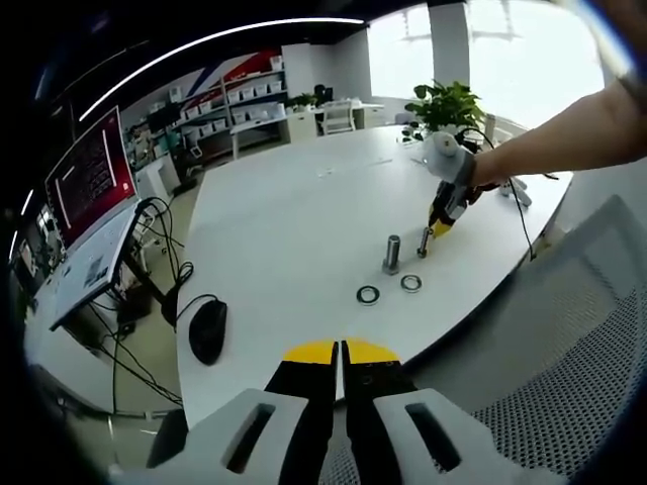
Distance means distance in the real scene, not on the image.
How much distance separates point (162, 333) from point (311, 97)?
3.656m

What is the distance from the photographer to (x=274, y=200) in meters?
0.593

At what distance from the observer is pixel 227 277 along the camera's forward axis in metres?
0.379

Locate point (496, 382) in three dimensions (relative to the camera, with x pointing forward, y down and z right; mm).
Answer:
(187, 191, 223)

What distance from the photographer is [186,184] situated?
321.4 centimetres

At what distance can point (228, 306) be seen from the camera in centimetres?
32.7

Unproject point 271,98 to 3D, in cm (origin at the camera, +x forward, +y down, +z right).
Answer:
(419.5, -361.9, -161.1)

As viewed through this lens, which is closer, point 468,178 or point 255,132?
point 468,178

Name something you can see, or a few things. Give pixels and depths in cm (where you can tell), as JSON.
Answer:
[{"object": "white round table", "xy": [294, 222], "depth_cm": 49.5}, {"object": "black mouse", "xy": [207, 328], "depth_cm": 26.0}, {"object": "grey mesh chair", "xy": [566, 354]}, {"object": "thick stud", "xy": [391, 254], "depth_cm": 32.9}, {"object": "potted plant", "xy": [446, 102], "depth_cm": 76.0}, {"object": "thinner stud", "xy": [424, 241], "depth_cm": 35.2}]

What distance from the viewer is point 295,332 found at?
0.941ft

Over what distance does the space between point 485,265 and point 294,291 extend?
1.173ft

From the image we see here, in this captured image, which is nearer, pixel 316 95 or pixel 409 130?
pixel 409 130

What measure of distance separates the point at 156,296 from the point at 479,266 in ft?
3.164

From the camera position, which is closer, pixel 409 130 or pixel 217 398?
pixel 217 398

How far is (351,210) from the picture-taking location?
0.509 m

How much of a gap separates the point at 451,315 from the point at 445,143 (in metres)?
0.257

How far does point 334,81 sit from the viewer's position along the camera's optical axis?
4336 millimetres

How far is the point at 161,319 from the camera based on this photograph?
1.205 meters
